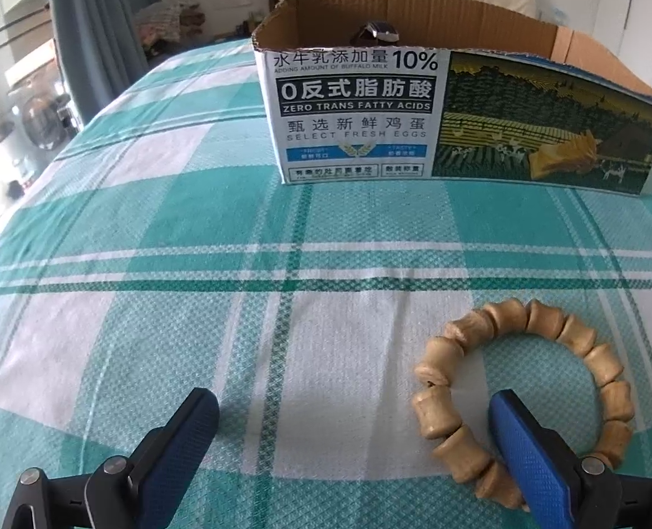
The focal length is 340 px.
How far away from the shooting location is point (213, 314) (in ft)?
0.457

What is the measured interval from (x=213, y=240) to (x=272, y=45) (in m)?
0.140

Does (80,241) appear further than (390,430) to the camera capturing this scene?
Yes

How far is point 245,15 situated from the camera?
1860mm

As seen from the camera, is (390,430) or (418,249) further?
(418,249)

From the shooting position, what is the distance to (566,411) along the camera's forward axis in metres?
0.098

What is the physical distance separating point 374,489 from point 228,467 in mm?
49

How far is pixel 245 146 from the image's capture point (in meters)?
0.229

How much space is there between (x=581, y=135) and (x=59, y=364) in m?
0.312

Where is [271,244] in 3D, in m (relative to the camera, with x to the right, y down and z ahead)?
(-0.026, -0.010, 0.163)

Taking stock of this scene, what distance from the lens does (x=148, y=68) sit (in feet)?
4.749

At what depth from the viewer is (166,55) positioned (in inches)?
64.55

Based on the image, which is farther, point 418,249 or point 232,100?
point 232,100

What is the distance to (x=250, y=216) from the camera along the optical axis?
0.585 feet

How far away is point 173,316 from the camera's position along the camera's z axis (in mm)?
140

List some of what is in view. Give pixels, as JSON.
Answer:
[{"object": "wooden bead bracelet", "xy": [438, 413]}]

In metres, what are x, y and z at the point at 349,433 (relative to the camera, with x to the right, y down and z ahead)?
(0.007, 0.056, 0.104)

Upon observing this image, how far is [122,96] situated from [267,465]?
509 mm
